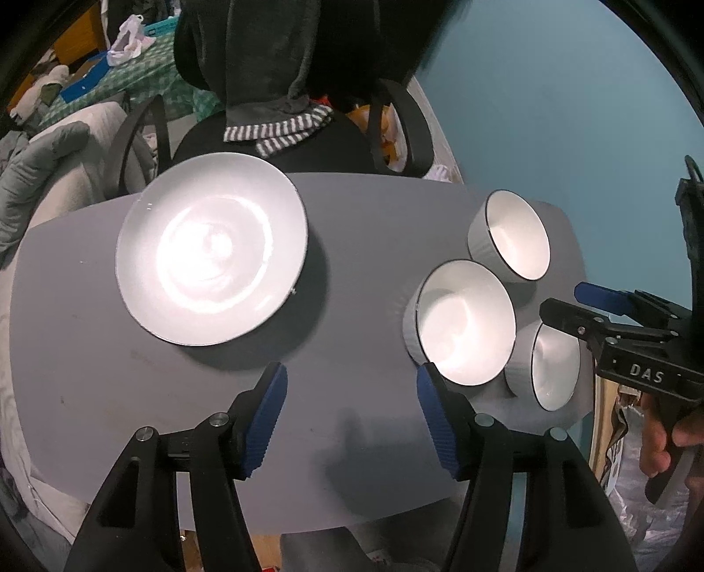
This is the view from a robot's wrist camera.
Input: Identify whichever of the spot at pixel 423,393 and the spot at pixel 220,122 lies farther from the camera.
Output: The more distant is the spot at pixel 220,122.
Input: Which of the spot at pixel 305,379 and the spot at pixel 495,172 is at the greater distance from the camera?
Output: The spot at pixel 495,172 is the more distant one.
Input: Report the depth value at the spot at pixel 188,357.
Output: It's roughly 21.6 cm from the lens.
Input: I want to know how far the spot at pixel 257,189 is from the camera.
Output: 22.5 cm, roughly.
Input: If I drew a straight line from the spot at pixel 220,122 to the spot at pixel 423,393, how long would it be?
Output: approx 70.4 cm
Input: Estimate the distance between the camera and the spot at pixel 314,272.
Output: Roughly 25.9 cm.
